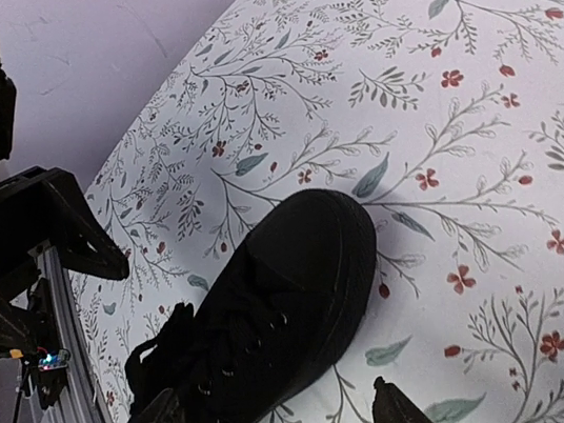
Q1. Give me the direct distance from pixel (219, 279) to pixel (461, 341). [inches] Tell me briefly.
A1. Straight-line distance, pixel (219, 279) to pixel (461, 341): 5.4 inches.

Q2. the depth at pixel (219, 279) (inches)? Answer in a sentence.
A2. Pixel (219, 279) has a depth from the camera of 8.1 inches.

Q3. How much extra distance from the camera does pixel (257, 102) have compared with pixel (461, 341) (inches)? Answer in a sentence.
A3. Compared with pixel (461, 341), pixel (257, 102) is farther from the lens by 6.7 inches.

